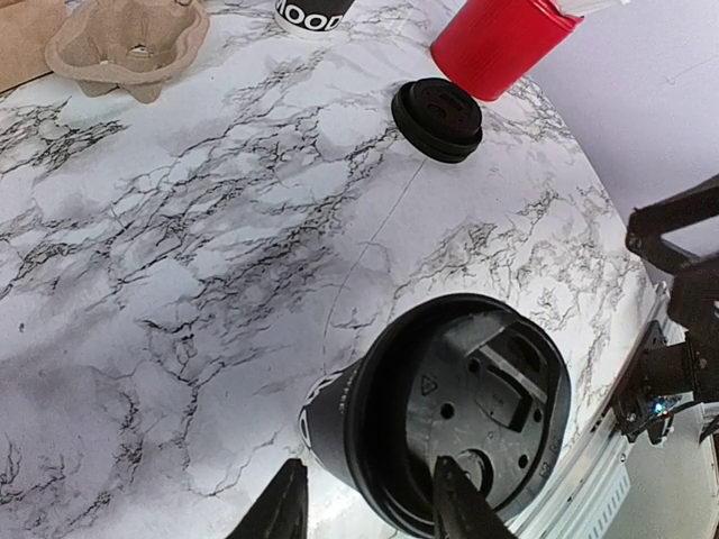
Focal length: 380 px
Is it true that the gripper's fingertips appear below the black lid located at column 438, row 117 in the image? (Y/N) Y
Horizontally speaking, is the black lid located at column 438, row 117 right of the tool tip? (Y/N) Y
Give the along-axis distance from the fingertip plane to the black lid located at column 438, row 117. 26.8 centimetres
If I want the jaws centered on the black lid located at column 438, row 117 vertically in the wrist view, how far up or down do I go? up: 8.5 centimetres
